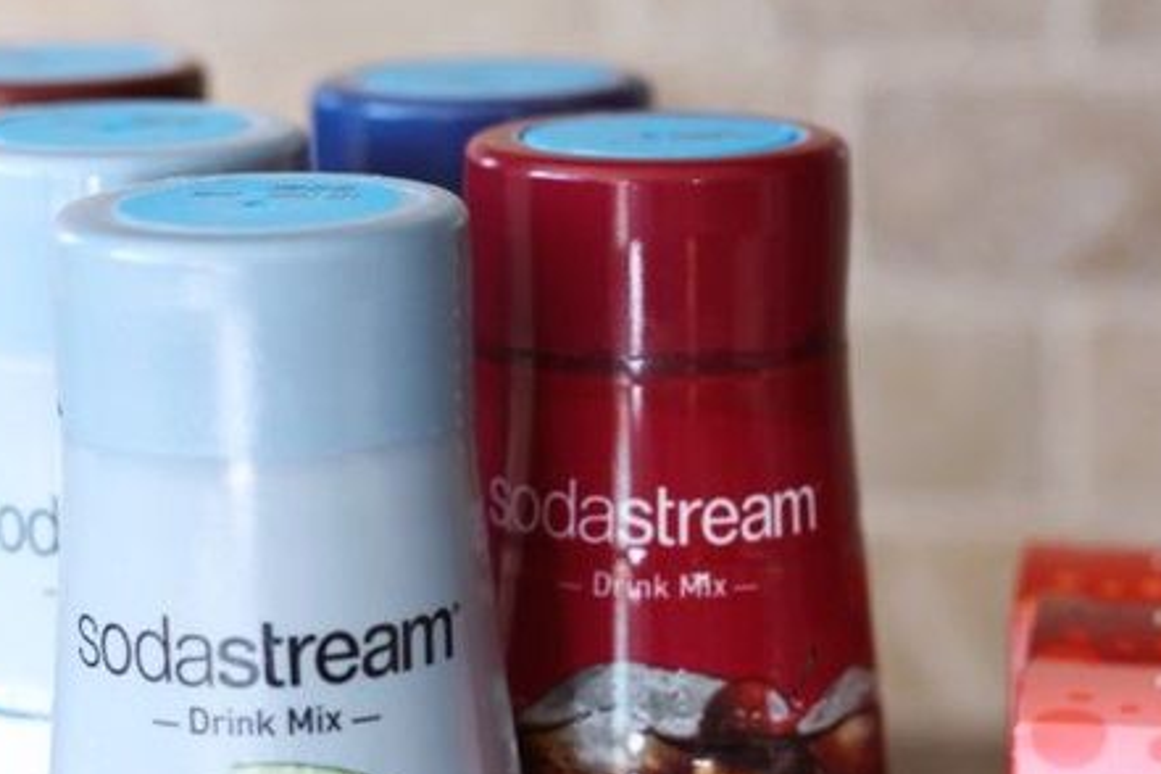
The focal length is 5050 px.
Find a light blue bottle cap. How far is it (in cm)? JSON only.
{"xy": [264, 317], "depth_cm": 66.7}
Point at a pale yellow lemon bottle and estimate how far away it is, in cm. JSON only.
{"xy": [1, 696], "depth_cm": 76.4}
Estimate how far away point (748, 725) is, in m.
0.74
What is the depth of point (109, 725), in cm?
68.8
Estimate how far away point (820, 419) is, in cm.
74.2
